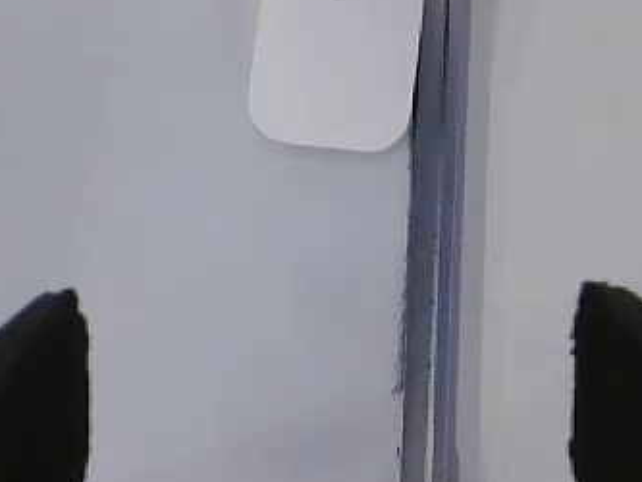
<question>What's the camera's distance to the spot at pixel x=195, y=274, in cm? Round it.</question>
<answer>Looking through the camera, the spot at pixel x=195, y=274 is about 37 cm away.</answer>
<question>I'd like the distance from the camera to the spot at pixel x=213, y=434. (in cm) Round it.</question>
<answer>The depth at the spot at pixel x=213, y=434 is 36 cm.</answer>
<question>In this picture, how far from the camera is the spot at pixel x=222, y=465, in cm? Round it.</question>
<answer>From where the picture was taken, the spot at pixel x=222, y=465 is about 36 cm away.</answer>
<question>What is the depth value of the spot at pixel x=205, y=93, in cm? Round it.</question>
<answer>Measured from the camera, the spot at pixel x=205, y=93 is 38 cm away.</answer>
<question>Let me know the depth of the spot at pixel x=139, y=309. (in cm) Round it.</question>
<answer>The camera is separated from the spot at pixel x=139, y=309 by 37 cm.</answer>
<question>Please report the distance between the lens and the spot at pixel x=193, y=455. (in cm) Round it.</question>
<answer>The z-distance from the camera to the spot at pixel x=193, y=455 is 36 cm.</answer>
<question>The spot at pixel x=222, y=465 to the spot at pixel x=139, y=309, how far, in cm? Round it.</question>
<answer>The vector from the spot at pixel x=222, y=465 to the spot at pixel x=139, y=309 has a length of 7 cm.</answer>
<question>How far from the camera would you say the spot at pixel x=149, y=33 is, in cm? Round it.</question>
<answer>In camera coordinates, the spot at pixel x=149, y=33 has a depth of 38 cm.</answer>
